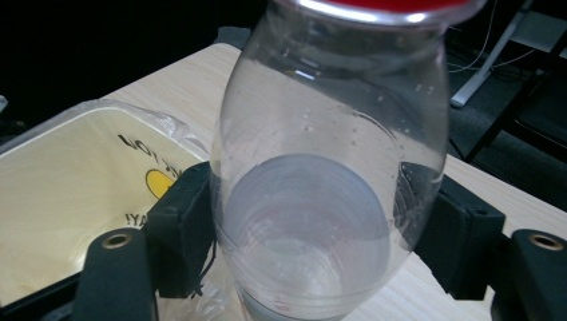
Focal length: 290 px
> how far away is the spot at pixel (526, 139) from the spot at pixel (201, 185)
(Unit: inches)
Approx. 41.3 in
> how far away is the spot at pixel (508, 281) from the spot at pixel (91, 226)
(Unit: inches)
Approx. 13.3 in
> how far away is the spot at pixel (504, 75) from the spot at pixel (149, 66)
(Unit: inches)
Approx. 75.7 in
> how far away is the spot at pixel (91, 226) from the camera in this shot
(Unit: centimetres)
Approx. 29.3 cm
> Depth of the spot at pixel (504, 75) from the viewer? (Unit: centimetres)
Approx. 166.0 cm
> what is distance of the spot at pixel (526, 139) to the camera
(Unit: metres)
Approx. 0.834 m
